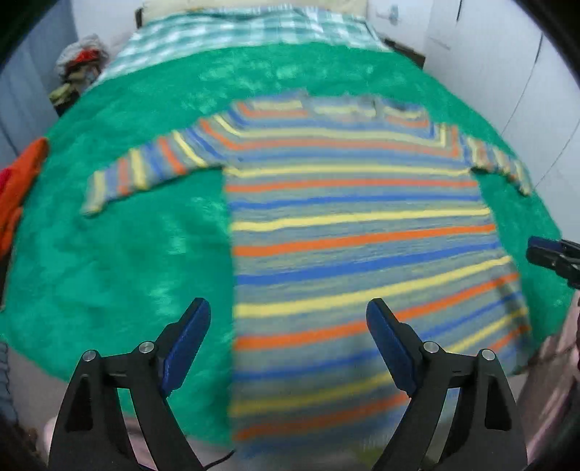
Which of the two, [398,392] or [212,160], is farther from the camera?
[212,160]

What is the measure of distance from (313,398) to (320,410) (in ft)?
0.042

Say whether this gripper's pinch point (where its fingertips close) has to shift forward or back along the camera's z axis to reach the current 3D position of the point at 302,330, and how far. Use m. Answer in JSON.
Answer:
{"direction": "forward", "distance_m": 0.036}

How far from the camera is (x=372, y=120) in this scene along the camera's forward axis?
311 millimetres

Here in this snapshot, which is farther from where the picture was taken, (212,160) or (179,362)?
(212,160)

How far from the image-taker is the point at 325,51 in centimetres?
58.3

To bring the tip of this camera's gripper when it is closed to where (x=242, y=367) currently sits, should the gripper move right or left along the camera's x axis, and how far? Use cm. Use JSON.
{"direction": "left", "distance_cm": 3.4}

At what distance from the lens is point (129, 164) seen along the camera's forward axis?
0.867 ft

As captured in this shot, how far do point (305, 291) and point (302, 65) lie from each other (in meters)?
0.595

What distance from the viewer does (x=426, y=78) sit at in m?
0.517

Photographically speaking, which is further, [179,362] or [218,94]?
[218,94]

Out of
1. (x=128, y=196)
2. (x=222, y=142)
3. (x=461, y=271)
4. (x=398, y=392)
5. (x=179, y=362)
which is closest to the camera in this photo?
(x=179, y=362)

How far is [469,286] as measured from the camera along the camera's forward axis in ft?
0.602

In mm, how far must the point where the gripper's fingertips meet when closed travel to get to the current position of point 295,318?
50

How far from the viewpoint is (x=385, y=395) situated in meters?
0.138

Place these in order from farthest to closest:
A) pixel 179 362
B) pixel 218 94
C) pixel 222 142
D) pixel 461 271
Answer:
1. pixel 218 94
2. pixel 222 142
3. pixel 461 271
4. pixel 179 362

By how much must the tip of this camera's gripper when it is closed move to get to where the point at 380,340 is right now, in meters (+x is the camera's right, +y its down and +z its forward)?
(0.045, 0.013, -0.039)

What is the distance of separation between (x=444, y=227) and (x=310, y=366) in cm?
21.9

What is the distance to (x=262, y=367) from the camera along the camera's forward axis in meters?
0.151

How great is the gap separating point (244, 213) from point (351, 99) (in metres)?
0.318

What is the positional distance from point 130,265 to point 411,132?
17.69 inches

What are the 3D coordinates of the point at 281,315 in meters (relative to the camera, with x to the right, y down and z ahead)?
(-0.004, 0.061, 0.172)

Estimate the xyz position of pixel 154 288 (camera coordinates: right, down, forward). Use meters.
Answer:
(-0.123, 0.046, 0.179)

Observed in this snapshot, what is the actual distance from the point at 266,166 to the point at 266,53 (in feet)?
2.078

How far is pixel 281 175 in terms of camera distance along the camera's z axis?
24.6 centimetres

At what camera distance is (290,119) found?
30.3cm

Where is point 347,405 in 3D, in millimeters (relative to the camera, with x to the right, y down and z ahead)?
(49, 132, 135)
